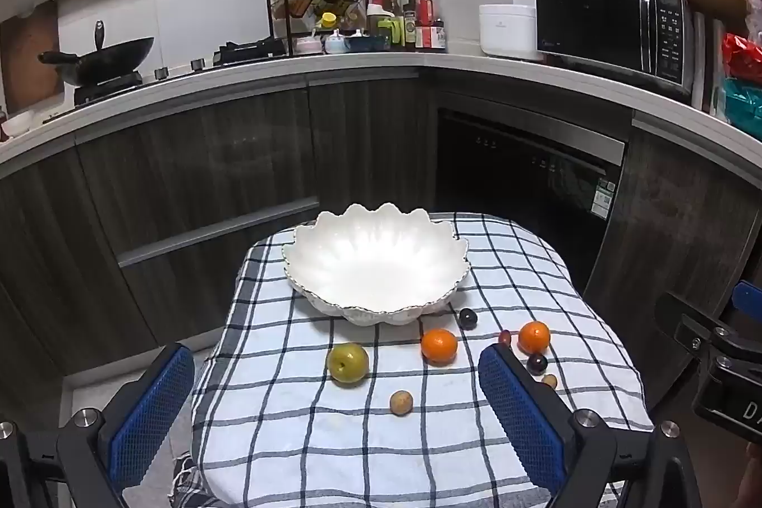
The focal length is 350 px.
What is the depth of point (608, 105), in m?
0.477
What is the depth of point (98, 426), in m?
0.063
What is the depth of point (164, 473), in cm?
69.7
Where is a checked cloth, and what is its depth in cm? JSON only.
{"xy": [304, 487], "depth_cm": 27.3}
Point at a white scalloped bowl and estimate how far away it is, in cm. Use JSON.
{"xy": [366, 266], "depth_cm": 58.2}
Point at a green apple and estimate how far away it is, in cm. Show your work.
Location: (347, 360)
Edge pixels: (330, 372), (367, 353)
Size in the image = √((367 - 330)² + (372 - 353)²) = 42 px
True size ≈ 4.8 cm
Depth = focal length × true size / size in the image = 350 × 4.8 / 42 = 40.0 cm
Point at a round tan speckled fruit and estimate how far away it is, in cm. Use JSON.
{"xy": [400, 401], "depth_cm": 34.0}
